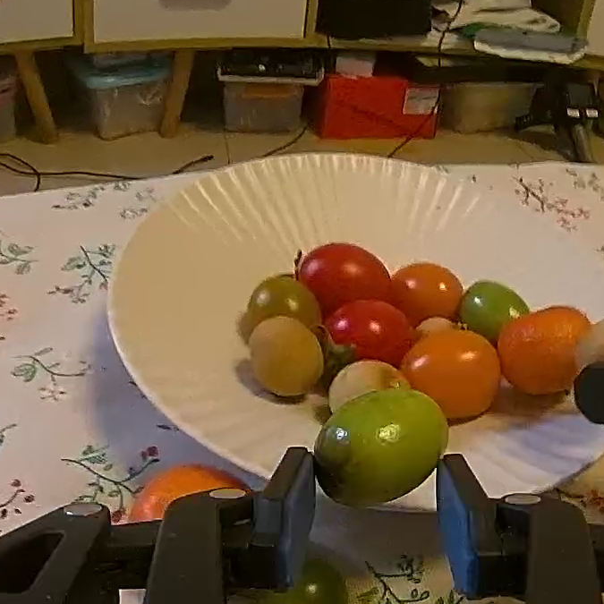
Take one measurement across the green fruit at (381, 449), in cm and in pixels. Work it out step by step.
Physical size ≈ 2.5 cm
Edges: (356, 398), (404, 494)
Apparent size = √((404 - 356)² + (494 - 398)²) = 107 px
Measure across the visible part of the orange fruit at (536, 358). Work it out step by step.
Physical size ≈ 3.3 cm
Edges: (526, 394), (552, 307)
Apparent size = √((552 - 526)² + (394 - 307)²) = 91 px
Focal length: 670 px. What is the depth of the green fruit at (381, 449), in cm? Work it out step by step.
Depth = focal length × physical size / apparent size = 670 × 2.5 / 107 = 15.7 cm
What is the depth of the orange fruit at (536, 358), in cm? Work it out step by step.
Depth = focal length × physical size / apparent size = 670 × 3.3 / 91 = 24.3 cm
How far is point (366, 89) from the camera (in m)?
1.174
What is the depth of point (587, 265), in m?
0.298
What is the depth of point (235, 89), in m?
1.134
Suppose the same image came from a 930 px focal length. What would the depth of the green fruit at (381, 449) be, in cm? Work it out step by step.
Depth = focal length × physical size / apparent size = 930 × 2.5 / 107 = 21.7 cm
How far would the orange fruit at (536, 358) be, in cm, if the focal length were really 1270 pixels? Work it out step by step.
Depth = focal length × physical size / apparent size = 1270 × 3.3 / 91 = 46.1 cm
